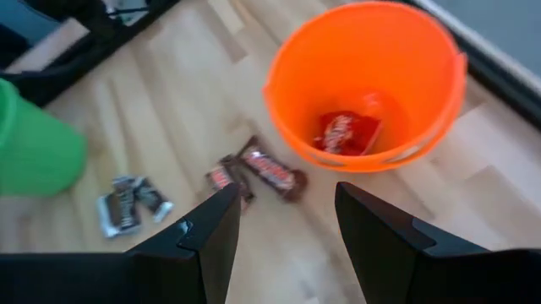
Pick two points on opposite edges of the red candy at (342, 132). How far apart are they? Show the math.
True size ≈ 6.0 cm
Edge pixels: (320, 127), (373, 140)
Size in pixels = √((373 − 320)² + (140 − 127)²) = 55 px
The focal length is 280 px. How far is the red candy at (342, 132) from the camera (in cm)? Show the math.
Distance from the camera = focal length × true size ÷ size in pixels = 280 × 6.0 ÷ 55 = 30.5 cm
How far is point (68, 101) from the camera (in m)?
0.517
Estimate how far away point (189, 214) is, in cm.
7.6
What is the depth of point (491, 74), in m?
0.281
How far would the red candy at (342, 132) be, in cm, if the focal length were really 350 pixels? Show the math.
Distance from the camera = focal length × true size ÷ size in pixels = 350 × 6.0 ÷ 55 = 38.2 cm
